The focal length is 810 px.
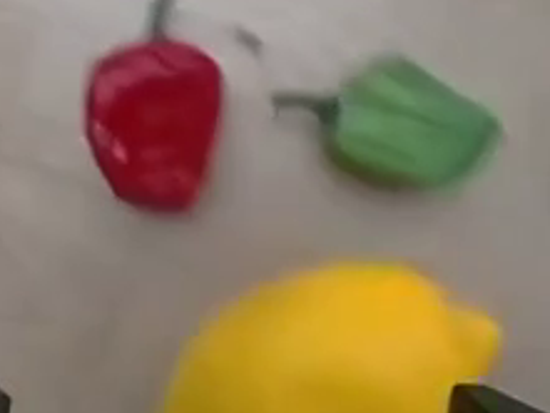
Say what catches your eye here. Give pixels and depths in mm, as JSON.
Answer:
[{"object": "yellow lemon-like fruit", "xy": [317, 399], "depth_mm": 144}]

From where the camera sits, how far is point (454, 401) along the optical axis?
0.11 meters

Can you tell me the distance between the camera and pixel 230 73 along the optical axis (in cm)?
18.8

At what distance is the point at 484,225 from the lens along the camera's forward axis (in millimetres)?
190

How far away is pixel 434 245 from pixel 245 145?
0.159 ft

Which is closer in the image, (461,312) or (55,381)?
(461,312)

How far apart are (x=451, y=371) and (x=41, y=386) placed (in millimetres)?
94

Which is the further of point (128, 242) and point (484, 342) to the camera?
point (128, 242)

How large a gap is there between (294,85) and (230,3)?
2.4 centimetres

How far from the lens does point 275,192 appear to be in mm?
188

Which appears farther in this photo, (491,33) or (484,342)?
(491,33)

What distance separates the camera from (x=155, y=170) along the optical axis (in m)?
0.17

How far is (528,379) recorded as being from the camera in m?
0.19

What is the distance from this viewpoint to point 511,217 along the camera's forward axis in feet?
0.62

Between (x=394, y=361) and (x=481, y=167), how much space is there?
6.1cm

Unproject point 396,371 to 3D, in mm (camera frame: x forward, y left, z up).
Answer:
(147, -21, -30)

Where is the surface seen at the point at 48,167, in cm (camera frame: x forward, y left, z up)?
(18.5, 5.3, 0.9)

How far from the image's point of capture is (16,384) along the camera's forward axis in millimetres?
184
